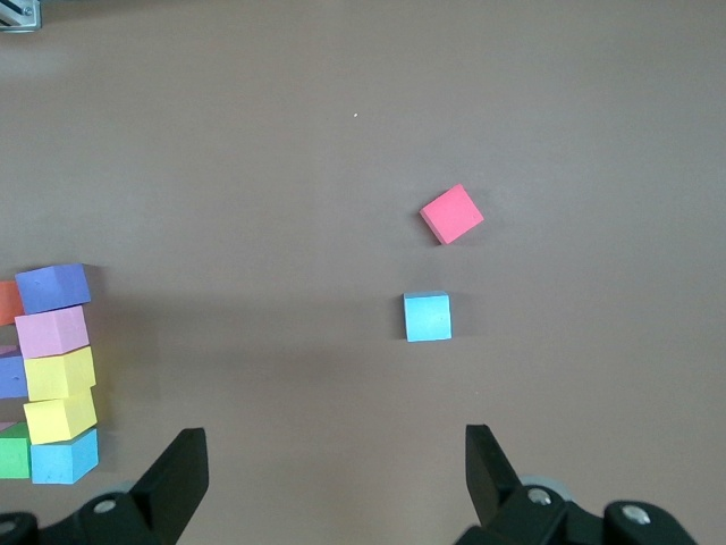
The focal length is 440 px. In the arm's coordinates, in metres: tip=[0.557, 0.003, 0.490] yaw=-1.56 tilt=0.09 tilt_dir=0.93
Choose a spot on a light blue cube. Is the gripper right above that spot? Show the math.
Light blue cube: pixel (427, 309)
Going straight down, the gripper lands at: (379, 294)
Gap right in the picture ≈ 0.066 m
Gap up in the picture ≈ -0.015 m
Picture right, in the arm's axes = (cos(yaw), sin(yaw)) = (cos(-1.56), sin(-1.56)) = (0.011, -1.000)
Picture up, in the arm's axes = (-sin(yaw), cos(yaw)) = (1.000, 0.011)
Move = gap right * picture right + gap up * picture up = 0.066 * (0.011, -1.000) + (-0.015) * (1.000, 0.011) = (-0.014, -0.066) m
New position = tip + move = (0.557, 0.003) + (-0.014, -0.066) = (0.543, -0.063) m
Distance to move = sqrt((-0.014)^2 + (-0.066)^2) = 0.067 m
Lined up (within 0.02 m)? 0.067 >= 0.02, so no
